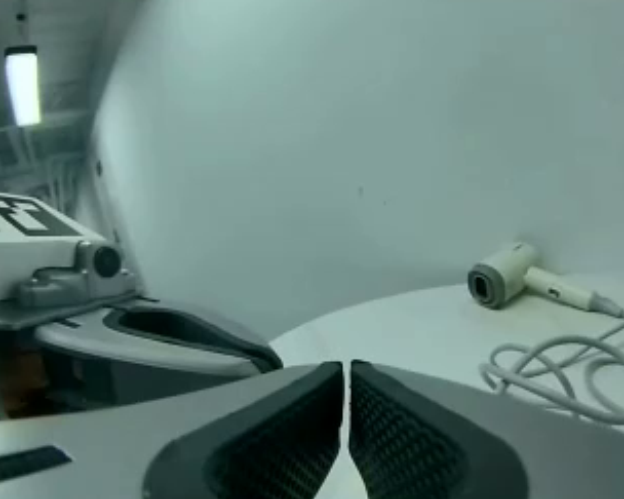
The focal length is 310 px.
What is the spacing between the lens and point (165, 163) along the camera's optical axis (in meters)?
1.435

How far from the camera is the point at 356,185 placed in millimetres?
680

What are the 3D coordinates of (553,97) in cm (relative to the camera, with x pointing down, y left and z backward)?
(-22.1, -36.3, -34.8)

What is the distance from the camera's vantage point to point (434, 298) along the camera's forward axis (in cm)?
55.1

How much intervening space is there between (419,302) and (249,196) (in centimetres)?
65.9

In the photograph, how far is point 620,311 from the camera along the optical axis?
0.286 m

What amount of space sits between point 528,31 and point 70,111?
3605 millimetres

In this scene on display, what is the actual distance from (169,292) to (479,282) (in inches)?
80.72

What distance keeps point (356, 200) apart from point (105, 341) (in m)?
0.628

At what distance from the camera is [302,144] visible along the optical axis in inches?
29.63

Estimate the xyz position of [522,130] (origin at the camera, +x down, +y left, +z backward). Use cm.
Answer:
(-18.2, -33.4, -40.1)

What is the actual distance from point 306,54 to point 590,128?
1.979ft

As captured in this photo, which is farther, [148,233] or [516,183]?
[148,233]

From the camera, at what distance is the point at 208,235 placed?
4.332 ft

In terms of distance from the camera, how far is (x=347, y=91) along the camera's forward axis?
60.2 centimetres

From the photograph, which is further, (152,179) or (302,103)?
(152,179)

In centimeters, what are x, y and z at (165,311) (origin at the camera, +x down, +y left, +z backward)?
(3.7, 8.5, -17.6)

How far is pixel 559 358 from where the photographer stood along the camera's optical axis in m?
0.293

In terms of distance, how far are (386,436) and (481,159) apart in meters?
0.507

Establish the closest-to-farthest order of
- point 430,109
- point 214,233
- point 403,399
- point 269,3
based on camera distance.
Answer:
point 403,399, point 430,109, point 269,3, point 214,233

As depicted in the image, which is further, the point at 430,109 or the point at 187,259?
the point at 187,259

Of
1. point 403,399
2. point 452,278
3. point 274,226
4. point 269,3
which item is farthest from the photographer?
point 274,226

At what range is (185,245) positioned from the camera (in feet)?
5.066
